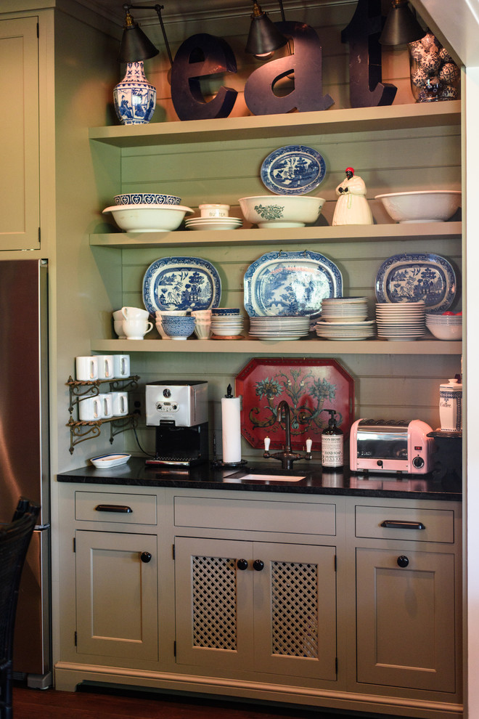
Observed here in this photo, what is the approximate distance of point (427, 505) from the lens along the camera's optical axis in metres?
2.75

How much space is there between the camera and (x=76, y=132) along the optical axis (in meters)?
3.28

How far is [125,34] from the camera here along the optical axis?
3.30 m

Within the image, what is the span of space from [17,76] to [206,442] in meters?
1.78

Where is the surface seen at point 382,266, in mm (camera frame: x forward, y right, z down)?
(3314, 631, -413)

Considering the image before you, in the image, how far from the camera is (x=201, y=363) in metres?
3.61

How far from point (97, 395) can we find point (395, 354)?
1.34 meters

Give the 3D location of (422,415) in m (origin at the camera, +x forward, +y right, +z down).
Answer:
(3.28, 0.80, 0.24)

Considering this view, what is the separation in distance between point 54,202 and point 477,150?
5.52 feet

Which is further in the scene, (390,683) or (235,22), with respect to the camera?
(235,22)

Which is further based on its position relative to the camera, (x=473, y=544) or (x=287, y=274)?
(x=287, y=274)

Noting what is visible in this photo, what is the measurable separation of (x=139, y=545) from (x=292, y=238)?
1.43 m

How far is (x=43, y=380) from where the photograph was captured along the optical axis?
311cm

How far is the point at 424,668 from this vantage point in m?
2.77

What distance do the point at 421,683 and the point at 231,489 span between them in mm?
1000

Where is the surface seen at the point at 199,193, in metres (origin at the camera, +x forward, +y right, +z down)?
(3.59, -0.19, -0.79)

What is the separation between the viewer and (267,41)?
10.1 feet

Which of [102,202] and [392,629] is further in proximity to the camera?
[102,202]

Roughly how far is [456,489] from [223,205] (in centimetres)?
160

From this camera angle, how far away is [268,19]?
10.1ft

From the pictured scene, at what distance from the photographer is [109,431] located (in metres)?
3.59
